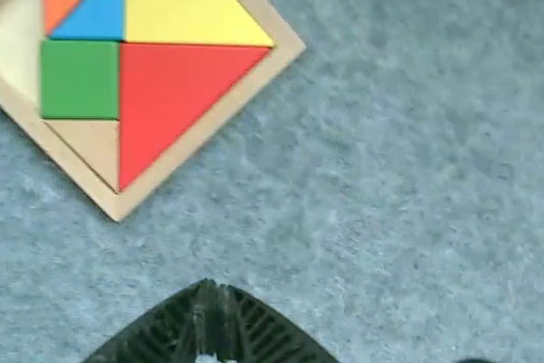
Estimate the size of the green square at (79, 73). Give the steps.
Physical size ≈ 3.4 cm
Opposite edges: (78, 119), (80, 41)
Size in the image = √((80 - 78)² + (119 - 41)²) = 78 px
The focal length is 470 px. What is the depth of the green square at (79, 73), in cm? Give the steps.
Depth = focal length × physical size / size in the image = 470 × 3.4 / 78 = 20.5 cm
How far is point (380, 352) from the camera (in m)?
0.244
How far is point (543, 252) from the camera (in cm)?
23.9
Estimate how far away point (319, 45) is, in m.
0.223
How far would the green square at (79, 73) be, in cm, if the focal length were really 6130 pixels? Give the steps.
Depth = focal length × physical size / size in the image = 6130 × 3.4 / 78 = 267.2 cm
